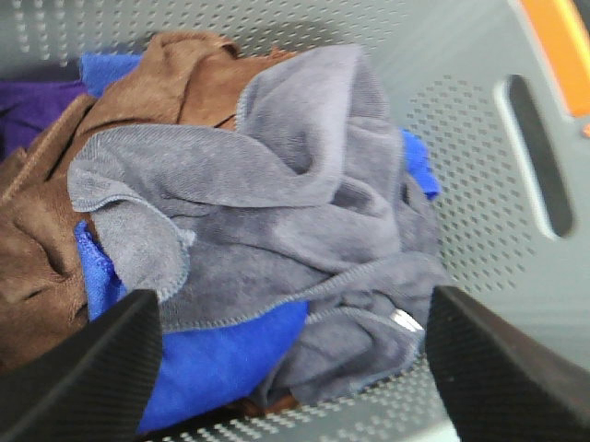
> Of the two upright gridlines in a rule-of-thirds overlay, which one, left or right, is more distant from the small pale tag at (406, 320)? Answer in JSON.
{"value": "left"}
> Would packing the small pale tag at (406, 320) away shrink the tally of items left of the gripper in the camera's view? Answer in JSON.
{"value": "no"}
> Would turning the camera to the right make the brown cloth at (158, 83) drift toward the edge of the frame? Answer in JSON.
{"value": "yes"}
